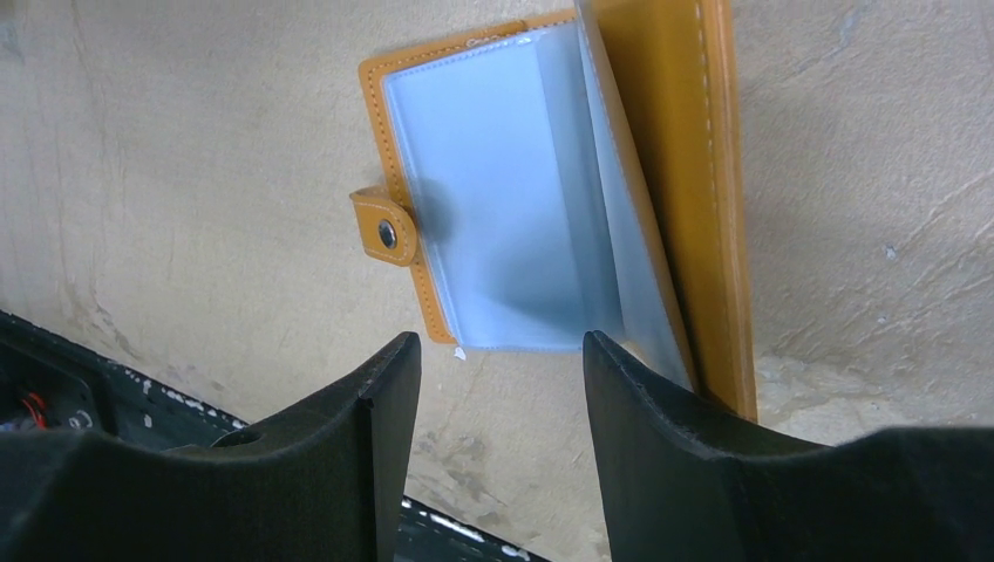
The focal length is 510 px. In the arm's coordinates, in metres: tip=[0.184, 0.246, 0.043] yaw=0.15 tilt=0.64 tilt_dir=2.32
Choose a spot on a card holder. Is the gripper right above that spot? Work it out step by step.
Card holder: at (529, 251)
Going straight down, the gripper lands at: (530, 309)
Offset right in the picture ~ -0.001 m
Offset up in the picture ~ 0.020 m
Picture right, in the arm's axes = (cos(yaw), sin(yaw)) = (cos(0.15), sin(0.15)) = (0.989, 0.149)
Picture up, in the arm's axes = (-sin(yaw), cos(yaw)) = (-0.149, 0.989)
Move = offset right * picture right + offset up * picture up = -0.001 * (0.989, 0.149) + 0.020 * (-0.149, 0.989) = (-0.004, 0.020) m
Target = tip + move = (0.184, 0.246) + (-0.004, 0.020) = (0.180, 0.266) m
Length of the move = sqrt((-0.004)**2 + 0.020**2) = 0.02040 m
Lined up (within 0.02 m)? 0.02040 >= 0.02, so no
